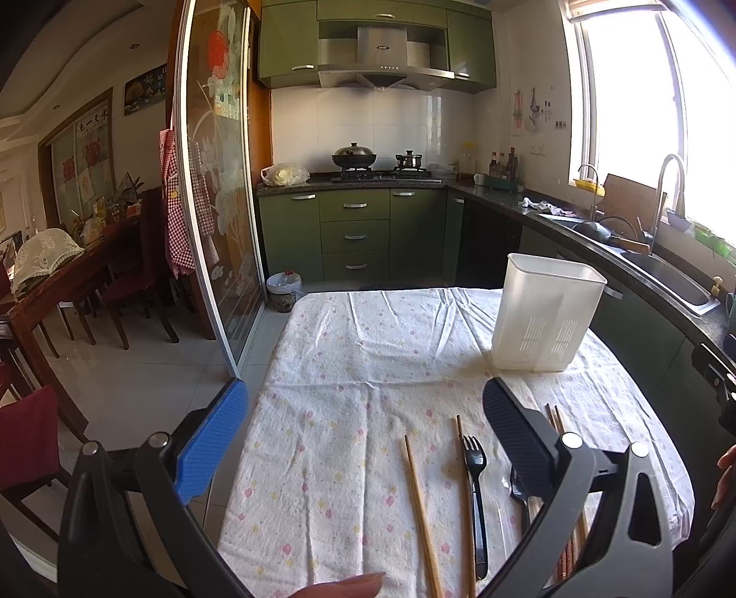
> ok so the surface at (362, 522) and the surface at (167, 395), which one is further away from the camera in this shot
The farther one is the surface at (167, 395).
> What distance separates the surface at (558, 207) from the camera, in metres? Roughly is fine.
About 1.27 m from the camera.
> how far away is the surface at (571, 242) from the camera in this shot
(Unit: metres) Roughly is fine.
I'd say 0.73 m.
